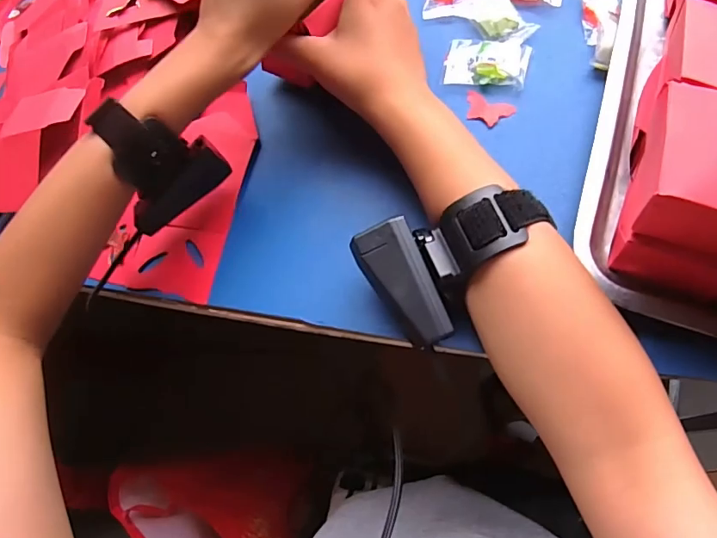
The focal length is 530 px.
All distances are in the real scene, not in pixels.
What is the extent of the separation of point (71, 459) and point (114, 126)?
85.0cm

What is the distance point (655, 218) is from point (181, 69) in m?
0.259

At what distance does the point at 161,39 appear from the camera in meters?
0.402

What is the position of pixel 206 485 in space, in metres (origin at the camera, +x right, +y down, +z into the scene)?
(-0.280, 0.375, 0.863)

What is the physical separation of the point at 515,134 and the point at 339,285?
15.2cm

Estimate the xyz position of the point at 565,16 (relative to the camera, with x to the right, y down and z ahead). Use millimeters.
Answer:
(151, -197, 353)

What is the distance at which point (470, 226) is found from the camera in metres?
0.261

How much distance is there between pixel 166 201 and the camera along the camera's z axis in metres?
0.323

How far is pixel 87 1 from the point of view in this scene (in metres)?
0.416

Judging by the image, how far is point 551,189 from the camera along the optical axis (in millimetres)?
321

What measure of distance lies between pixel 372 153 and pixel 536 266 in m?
0.151

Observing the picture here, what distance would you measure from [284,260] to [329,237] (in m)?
0.033

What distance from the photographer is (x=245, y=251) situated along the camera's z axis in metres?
0.346

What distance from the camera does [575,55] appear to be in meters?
0.343

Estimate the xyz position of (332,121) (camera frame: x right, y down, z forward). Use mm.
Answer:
(-20, -105, 370)

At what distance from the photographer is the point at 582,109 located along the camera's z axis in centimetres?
33.2

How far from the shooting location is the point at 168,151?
0.290 metres
